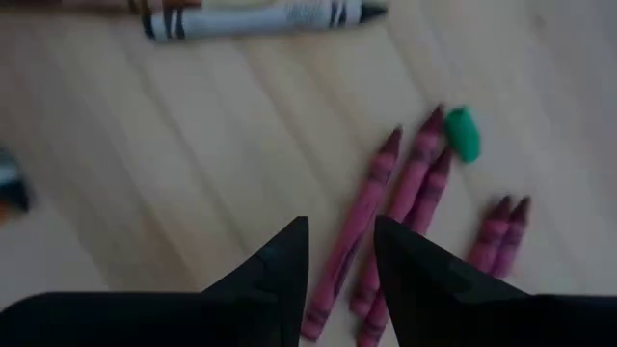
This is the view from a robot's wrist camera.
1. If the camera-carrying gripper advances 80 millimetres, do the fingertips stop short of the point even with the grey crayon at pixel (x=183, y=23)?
no
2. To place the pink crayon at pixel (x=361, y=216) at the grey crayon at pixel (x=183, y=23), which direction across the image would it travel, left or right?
left
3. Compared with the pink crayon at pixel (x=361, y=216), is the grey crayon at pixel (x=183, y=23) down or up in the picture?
up
